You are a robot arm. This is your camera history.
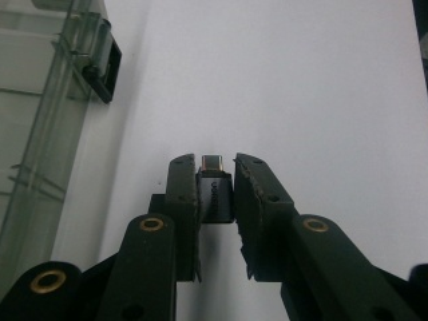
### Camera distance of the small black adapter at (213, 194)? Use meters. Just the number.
0.09

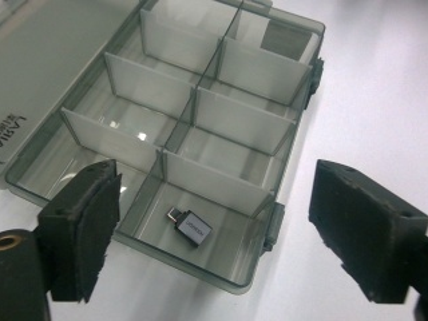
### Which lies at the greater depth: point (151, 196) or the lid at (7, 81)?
lid at (7, 81)

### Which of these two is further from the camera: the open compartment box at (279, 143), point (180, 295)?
open compartment box at (279, 143)

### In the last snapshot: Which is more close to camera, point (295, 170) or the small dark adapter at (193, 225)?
small dark adapter at (193, 225)

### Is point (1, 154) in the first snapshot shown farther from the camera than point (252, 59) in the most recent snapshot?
No

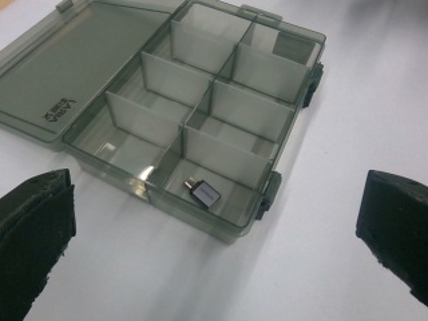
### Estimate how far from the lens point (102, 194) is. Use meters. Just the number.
0.21

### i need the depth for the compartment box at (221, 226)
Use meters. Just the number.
0.17

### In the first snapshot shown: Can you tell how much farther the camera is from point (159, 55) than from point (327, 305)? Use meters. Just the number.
0.10

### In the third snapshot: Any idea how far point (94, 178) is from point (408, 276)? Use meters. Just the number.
0.20

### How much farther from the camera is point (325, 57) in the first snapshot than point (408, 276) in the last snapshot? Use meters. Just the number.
0.08

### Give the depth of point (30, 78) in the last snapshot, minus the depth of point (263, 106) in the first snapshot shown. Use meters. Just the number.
0.11

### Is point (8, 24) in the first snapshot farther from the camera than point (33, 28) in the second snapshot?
No

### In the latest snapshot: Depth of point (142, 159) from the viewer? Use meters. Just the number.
0.23

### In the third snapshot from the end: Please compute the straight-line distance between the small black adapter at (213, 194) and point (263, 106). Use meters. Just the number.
0.07

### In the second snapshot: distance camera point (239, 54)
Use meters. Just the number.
0.21

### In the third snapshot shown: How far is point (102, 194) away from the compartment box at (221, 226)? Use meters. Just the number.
0.10

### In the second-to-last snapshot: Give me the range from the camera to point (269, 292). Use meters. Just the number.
0.17

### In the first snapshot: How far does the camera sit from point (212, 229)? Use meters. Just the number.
0.13

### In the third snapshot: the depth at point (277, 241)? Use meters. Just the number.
0.21

